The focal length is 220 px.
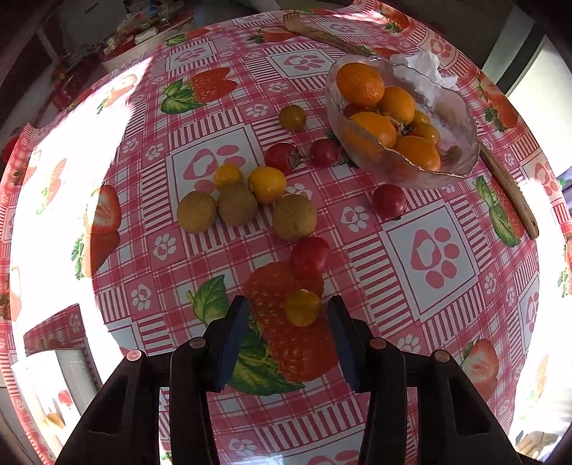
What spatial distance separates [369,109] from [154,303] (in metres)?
0.20

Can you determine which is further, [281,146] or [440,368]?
[281,146]

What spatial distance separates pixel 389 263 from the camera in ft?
0.44

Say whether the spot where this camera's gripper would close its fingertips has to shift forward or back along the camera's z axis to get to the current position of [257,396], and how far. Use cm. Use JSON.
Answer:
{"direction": "back", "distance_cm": 1.9}

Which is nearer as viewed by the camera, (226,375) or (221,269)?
(226,375)

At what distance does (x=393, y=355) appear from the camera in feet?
0.21

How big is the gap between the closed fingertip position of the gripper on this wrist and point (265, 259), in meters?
0.03

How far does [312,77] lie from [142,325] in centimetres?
27.2

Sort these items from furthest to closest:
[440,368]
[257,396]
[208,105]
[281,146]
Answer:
[208,105] → [281,146] → [257,396] → [440,368]

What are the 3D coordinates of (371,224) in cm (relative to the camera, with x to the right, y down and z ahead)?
(5.6, -1.3, 14.0)

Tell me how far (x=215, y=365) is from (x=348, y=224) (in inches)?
4.42

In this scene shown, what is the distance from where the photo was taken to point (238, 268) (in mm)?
133

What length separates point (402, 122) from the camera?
14.0cm

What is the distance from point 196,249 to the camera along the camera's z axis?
0.14 m

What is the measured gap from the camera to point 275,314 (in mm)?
126

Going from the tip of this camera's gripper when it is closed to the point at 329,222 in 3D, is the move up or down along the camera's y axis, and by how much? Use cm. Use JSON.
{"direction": "up", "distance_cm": 4.9}

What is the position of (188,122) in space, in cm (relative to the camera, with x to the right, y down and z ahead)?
(-9.2, -11.2, 16.7)

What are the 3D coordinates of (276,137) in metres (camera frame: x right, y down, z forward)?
(-0.009, -0.084, 0.159)

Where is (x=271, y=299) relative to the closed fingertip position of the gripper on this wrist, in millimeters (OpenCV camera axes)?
(-10, -2, -3)

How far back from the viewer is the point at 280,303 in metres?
0.13

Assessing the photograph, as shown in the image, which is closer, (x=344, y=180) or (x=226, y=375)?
(x=226, y=375)

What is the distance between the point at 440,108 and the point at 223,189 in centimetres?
20.1

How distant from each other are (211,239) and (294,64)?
21.8 centimetres

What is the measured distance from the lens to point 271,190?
0.419 feet

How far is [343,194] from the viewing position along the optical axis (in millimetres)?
145

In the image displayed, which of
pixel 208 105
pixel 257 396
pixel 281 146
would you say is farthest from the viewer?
pixel 208 105

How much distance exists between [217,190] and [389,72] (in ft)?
0.58
